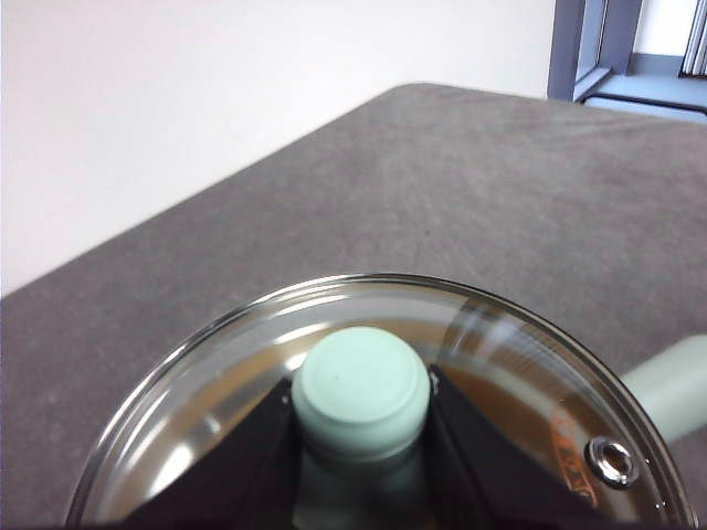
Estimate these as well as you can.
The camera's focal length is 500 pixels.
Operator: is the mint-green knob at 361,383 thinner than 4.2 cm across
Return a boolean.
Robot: true
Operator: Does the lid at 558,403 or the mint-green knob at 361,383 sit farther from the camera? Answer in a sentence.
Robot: Between the lid at 558,403 and the mint-green knob at 361,383, the object deeper in the scene is the lid.
